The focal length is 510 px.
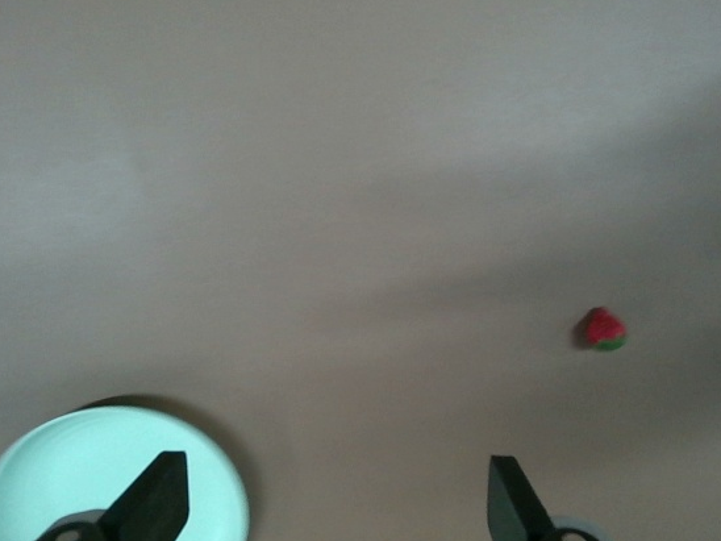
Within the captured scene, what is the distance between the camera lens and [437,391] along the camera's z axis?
1.435ft

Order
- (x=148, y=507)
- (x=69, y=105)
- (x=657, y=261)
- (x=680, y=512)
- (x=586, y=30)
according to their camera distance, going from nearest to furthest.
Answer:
(x=148, y=507) → (x=69, y=105) → (x=586, y=30) → (x=657, y=261) → (x=680, y=512)

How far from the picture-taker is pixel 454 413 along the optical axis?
0.443m

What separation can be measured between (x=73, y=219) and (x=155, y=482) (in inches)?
12.49

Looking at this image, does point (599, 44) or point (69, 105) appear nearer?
point (69, 105)

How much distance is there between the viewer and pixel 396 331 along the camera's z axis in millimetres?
425

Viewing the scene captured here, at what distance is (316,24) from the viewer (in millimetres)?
381

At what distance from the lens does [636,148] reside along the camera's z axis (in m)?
0.423

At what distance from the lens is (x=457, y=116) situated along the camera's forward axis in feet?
1.320

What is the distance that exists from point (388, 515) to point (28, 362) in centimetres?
32.6

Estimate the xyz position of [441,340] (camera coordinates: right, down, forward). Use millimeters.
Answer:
(69, 59, 430)

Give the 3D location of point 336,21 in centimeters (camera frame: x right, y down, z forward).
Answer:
(-1.8, -18.3, 38.2)

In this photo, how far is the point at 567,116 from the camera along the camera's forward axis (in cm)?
41.2

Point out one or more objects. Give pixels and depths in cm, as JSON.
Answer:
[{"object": "pale mint plate", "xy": [66, 475], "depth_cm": 41.0}]

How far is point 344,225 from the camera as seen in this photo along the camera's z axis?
1.335 ft

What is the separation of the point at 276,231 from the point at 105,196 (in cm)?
12.8

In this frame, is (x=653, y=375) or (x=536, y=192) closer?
(x=536, y=192)

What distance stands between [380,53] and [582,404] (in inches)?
13.70
